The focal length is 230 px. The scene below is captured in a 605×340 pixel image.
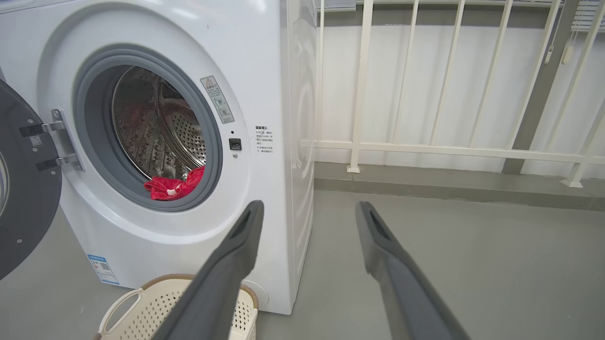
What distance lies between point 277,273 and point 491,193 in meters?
1.20

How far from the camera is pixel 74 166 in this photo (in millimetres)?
524

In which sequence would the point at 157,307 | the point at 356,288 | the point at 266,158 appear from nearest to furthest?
the point at 266,158
the point at 157,307
the point at 356,288

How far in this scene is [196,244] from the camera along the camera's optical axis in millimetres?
541

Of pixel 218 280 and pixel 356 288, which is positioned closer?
pixel 218 280

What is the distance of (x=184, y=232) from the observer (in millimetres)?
554

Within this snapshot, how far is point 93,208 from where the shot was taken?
0.55 meters

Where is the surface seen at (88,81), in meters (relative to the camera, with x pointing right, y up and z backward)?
(-0.413, 0.208, -0.432)

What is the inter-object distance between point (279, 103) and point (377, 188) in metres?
1.01

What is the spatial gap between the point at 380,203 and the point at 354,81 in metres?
0.69

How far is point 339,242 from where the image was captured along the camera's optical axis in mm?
911

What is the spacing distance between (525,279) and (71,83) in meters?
1.31

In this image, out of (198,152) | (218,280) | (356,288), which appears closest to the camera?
(218,280)

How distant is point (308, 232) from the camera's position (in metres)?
0.85

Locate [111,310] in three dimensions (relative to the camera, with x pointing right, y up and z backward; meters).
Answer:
(-0.389, -0.249, -0.461)

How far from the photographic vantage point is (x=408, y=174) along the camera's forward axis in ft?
4.39

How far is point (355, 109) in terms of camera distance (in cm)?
133.8

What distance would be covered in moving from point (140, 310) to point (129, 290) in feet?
0.77

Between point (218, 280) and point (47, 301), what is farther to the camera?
point (47, 301)

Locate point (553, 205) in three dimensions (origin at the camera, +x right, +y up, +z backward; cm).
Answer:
(123.6, -8.1, -107.9)

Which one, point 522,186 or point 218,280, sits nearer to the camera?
point 218,280

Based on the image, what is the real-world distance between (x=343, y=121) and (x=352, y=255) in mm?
843

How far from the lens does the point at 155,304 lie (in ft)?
1.83
